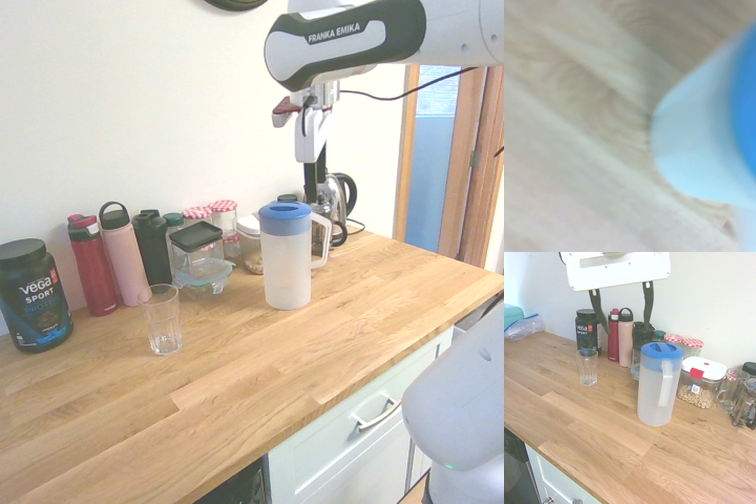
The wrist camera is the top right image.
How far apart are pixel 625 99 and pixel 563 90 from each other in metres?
0.058

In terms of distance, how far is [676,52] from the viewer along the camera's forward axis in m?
0.475

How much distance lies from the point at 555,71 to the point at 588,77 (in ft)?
0.099

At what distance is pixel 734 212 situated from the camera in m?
0.466

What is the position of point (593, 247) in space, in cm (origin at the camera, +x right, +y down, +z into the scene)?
(-3.4, 11.1, 45.0)

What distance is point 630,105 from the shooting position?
46.5 centimetres

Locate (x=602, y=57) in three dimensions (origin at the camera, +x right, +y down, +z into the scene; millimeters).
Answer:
(-26, -65, 464)

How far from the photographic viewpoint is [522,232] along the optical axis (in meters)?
0.442

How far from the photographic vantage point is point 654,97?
0.469 meters

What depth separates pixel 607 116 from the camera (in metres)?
0.461

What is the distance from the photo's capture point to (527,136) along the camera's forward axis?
0.449 meters

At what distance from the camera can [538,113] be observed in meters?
0.452

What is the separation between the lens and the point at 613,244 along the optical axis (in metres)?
0.453

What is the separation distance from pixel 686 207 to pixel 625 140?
0.282 feet

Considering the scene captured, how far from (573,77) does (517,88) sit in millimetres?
51

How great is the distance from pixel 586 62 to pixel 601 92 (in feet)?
0.102

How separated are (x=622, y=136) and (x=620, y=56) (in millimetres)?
76

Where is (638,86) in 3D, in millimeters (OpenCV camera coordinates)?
(8, -38, 468)
